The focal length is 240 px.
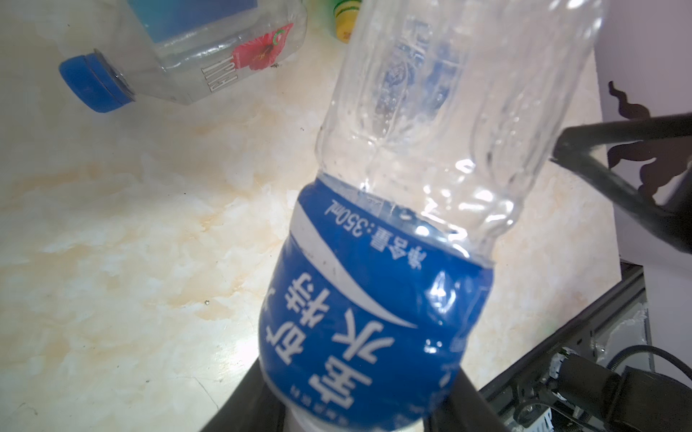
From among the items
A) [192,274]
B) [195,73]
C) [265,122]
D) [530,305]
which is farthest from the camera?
[530,305]

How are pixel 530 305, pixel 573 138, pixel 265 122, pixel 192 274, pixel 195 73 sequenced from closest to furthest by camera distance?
pixel 573 138
pixel 195 73
pixel 192 274
pixel 265 122
pixel 530 305

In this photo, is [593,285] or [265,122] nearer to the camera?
[265,122]

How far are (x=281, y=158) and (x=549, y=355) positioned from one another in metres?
0.472

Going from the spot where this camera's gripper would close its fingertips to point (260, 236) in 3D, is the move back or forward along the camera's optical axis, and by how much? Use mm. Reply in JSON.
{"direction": "forward", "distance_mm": 127}

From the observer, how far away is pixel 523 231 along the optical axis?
360 millimetres

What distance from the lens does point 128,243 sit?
18.5cm

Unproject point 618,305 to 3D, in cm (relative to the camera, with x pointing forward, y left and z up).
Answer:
(45.6, -50.7, -17.7)

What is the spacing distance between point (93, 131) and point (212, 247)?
0.373ft

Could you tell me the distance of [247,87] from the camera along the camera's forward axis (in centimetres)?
21.7

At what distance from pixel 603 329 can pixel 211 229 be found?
64.2cm

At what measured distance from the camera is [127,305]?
18.5cm

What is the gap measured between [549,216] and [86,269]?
1.802 feet

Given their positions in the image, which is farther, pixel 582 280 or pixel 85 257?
pixel 582 280

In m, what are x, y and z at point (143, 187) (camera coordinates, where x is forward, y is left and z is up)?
(0.188, 0.162, 0.013)

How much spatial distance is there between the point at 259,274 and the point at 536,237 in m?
0.398

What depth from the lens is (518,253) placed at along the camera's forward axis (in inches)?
14.00

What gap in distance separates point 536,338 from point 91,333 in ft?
1.721

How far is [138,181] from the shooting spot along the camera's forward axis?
0.187m

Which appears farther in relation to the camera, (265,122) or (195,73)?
(265,122)

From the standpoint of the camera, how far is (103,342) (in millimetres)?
180

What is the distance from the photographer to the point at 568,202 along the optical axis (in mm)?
403

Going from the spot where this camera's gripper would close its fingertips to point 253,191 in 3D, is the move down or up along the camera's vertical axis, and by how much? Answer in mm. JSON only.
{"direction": "up", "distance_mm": 63}

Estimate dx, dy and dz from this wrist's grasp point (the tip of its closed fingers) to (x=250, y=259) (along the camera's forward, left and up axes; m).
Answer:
(0.124, 0.089, 0.005)

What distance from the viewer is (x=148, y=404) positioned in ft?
0.623

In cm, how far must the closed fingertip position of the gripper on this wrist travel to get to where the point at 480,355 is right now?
32.5

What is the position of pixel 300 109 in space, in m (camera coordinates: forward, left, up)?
(0.234, 0.048, 0.087)
